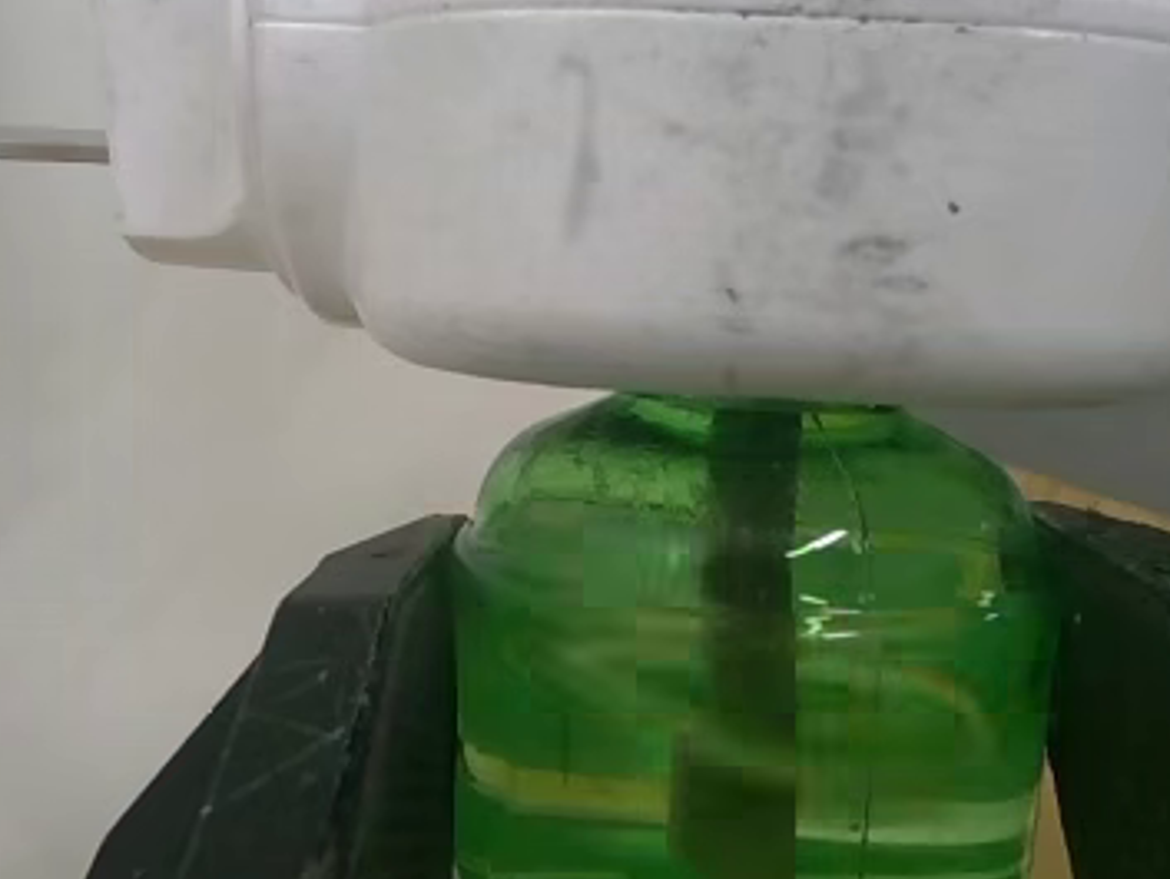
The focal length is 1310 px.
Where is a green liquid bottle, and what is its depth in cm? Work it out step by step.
Pixel: (740, 747)
Edge pixels: (454, 693), (1050, 725)
Apparent span = √((1050 - 454)² + (725 - 693)²) = 597 px
Actual span ≈ 3.8 cm
Depth = focal length · actual span / apparent span = 1310 · 3.8 / 597 = 8.3 cm
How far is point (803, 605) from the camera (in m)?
0.078
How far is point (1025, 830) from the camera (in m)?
0.085
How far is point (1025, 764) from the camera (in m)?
0.083
